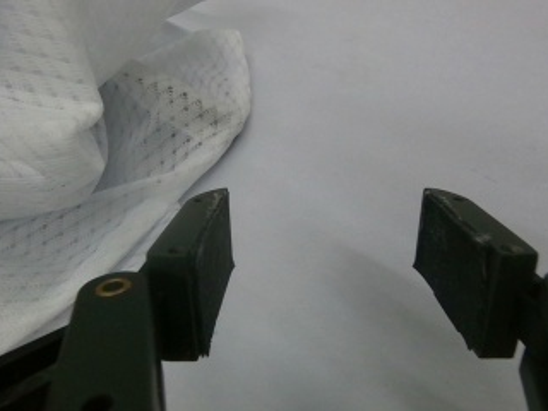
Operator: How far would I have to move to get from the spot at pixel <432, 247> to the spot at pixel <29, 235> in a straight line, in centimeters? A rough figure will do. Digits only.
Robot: 18
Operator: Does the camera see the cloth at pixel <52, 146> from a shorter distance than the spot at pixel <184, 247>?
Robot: no
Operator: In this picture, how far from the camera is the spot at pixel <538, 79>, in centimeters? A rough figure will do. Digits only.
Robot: 16
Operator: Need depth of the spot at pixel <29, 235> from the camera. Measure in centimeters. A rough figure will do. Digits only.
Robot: 18
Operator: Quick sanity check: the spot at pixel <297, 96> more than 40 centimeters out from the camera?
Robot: no
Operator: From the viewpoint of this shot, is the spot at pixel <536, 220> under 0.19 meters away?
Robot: yes
